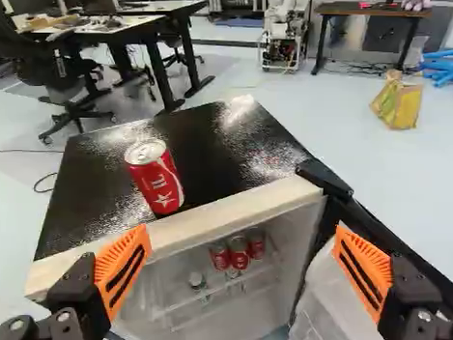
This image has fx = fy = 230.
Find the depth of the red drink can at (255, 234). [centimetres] 65.9 centimetres.
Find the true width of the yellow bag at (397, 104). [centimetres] 35.9 centimetres.
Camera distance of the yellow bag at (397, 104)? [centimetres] 180.3 centimetres.
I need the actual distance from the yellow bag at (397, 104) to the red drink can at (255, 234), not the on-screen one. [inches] 71.4 inches.
